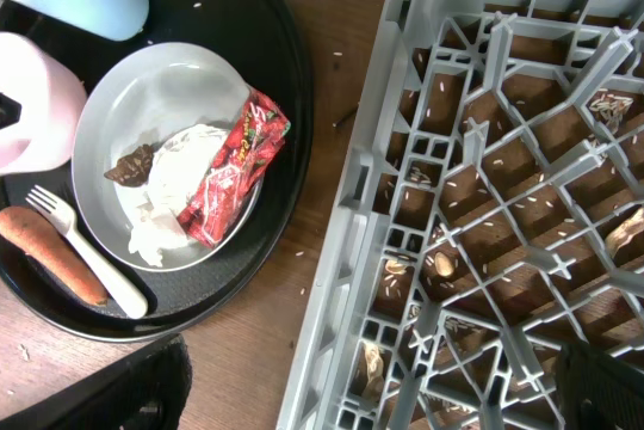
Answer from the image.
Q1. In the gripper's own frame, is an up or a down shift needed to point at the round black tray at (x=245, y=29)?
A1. up

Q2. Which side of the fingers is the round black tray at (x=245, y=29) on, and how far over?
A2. left: 10.5 cm

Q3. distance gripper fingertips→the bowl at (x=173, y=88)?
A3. 32.6 cm

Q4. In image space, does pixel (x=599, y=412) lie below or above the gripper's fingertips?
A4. below

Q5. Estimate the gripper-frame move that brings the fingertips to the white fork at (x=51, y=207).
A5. left: 29.5 cm, then down: 7.0 cm, then forward: 25.2 cm

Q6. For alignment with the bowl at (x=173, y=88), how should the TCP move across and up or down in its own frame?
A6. left: 17.1 cm, then up: 3.1 cm

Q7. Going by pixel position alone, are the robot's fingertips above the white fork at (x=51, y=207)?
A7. no

